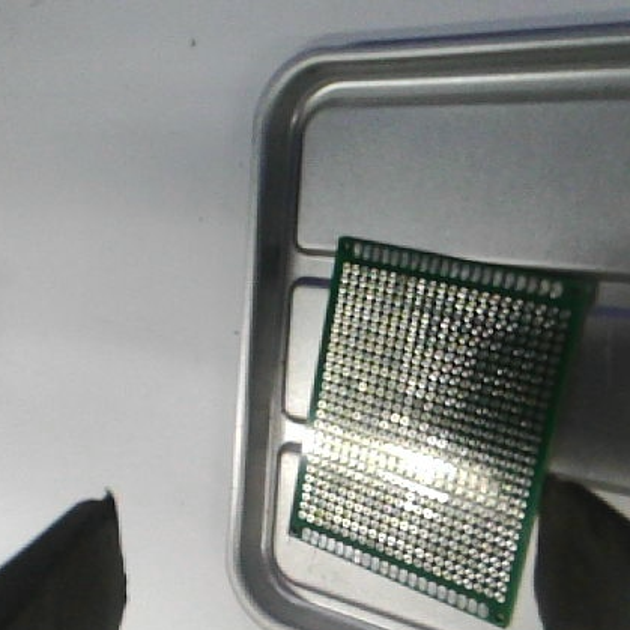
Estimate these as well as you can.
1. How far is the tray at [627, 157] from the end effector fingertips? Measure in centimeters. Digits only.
9.7
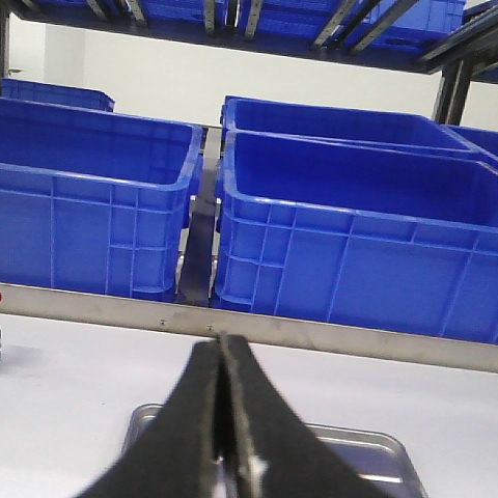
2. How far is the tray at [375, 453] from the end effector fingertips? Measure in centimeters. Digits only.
37.9
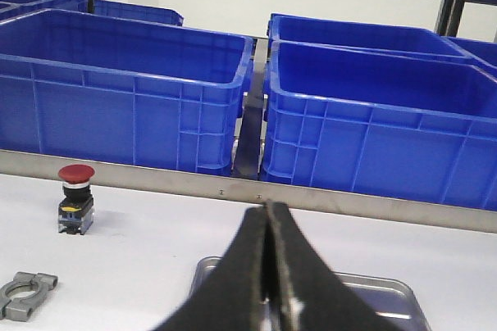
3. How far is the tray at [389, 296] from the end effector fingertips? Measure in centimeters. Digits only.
37.9
